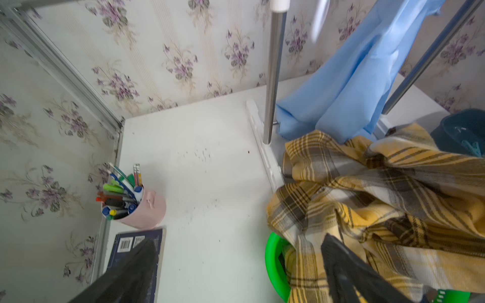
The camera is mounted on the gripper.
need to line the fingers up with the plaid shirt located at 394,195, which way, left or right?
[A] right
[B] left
[A]
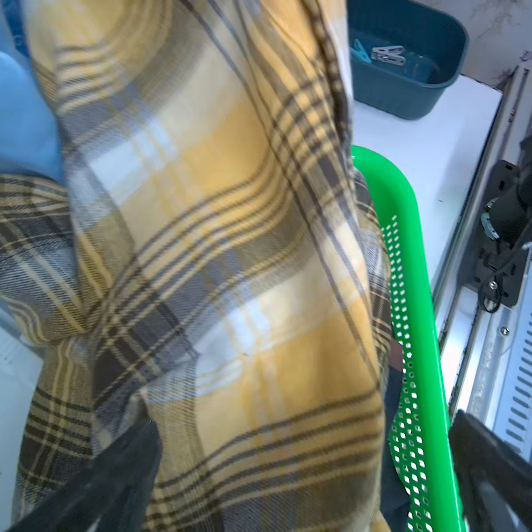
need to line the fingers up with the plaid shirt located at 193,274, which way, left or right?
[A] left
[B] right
[A]
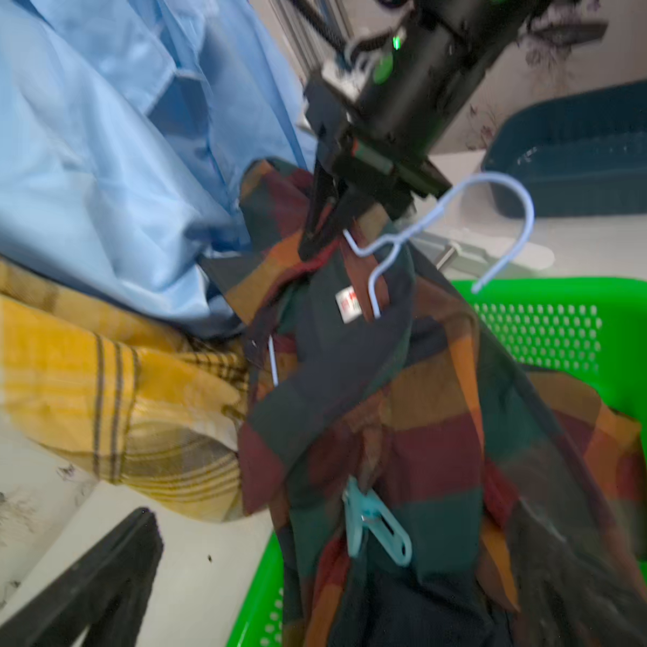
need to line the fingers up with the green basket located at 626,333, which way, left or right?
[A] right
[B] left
[A]
